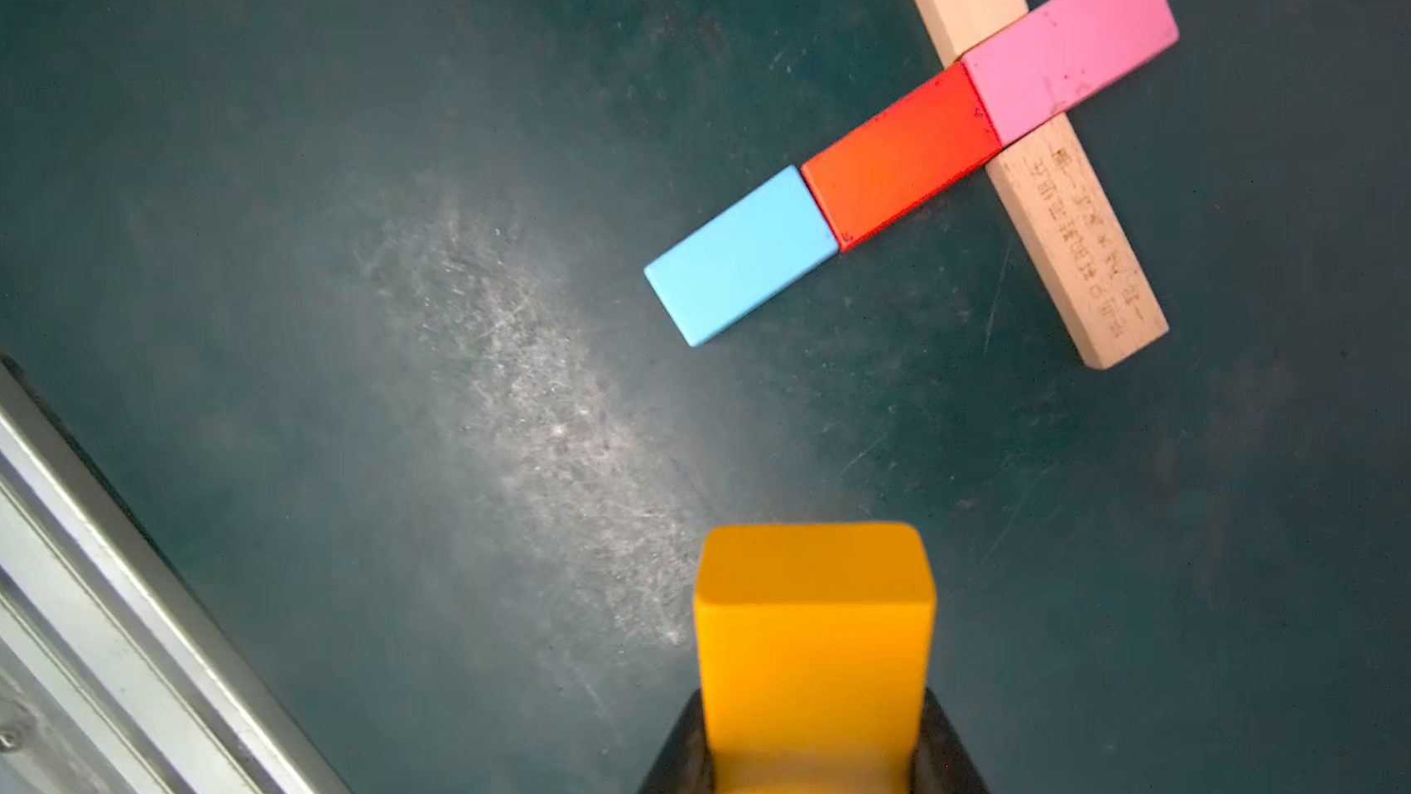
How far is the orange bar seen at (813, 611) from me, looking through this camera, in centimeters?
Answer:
Maybe 7.0 cm.
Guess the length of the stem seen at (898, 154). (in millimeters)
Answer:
Maybe 60 mm.
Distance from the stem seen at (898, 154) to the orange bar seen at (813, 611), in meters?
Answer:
Around 0.152 m, point to point.
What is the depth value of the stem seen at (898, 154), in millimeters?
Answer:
I'd estimate 179 mm.
